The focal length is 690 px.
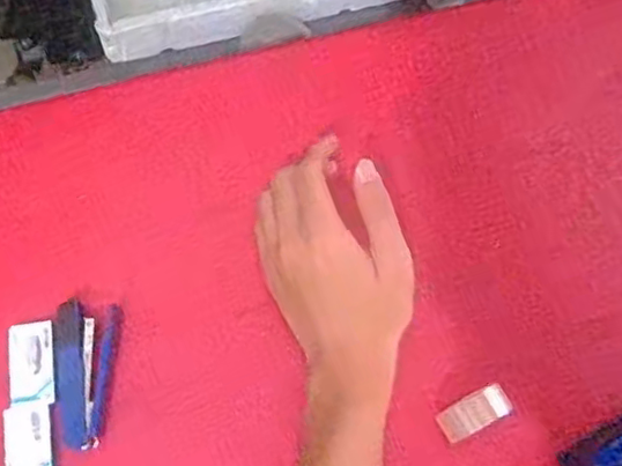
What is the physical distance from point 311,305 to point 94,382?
153mm

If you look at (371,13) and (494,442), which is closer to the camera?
(494,442)

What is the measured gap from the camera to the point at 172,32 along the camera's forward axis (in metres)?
0.900

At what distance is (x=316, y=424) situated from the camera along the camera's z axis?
0.440 metres

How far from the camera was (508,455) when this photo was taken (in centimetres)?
47.0

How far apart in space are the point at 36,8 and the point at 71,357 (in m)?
0.638

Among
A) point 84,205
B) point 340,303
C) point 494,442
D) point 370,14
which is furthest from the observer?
point 370,14

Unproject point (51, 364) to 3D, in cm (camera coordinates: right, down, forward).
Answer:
(-17.4, 8.8, 45.3)

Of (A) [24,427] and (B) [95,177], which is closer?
(A) [24,427]

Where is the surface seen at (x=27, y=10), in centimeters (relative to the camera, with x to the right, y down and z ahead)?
(-38.4, -30.0, 91.2)

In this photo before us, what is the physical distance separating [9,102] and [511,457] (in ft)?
2.970

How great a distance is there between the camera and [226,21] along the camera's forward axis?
35.60 inches

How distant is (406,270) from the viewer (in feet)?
1.414

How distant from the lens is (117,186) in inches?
22.76

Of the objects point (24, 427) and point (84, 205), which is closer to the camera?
point (24, 427)

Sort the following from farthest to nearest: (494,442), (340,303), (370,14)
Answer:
1. (370,14)
2. (494,442)
3. (340,303)

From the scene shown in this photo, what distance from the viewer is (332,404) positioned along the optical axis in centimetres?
43.7

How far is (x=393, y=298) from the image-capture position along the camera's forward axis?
1.407 feet

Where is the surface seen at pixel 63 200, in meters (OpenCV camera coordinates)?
(-0.202, -0.026, 0.550)

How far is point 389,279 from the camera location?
42.8 centimetres

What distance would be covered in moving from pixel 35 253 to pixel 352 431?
281 mm

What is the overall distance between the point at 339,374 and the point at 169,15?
0.617 m

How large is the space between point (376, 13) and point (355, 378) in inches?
26.09
